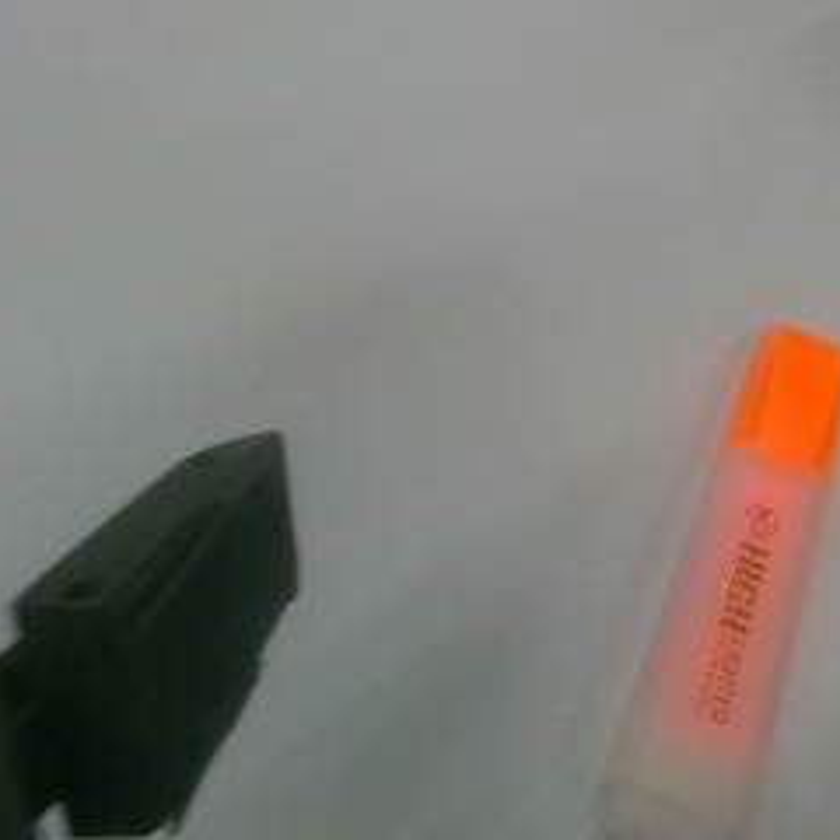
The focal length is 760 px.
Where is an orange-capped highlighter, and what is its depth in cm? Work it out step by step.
Location: (687, 764)
Endpoints: (677, 576), (800, 604)
Apparent size = √((800 − 677)² + (604 − 576)²) = 126 px
Physical size ≈ 2.6 cm
Depth = focal length × physical size / apparent size = 760 × 2.6 / 126 = 15.7 cm
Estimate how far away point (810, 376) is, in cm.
18.0
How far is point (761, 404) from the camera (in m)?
0.175
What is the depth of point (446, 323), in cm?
19.6
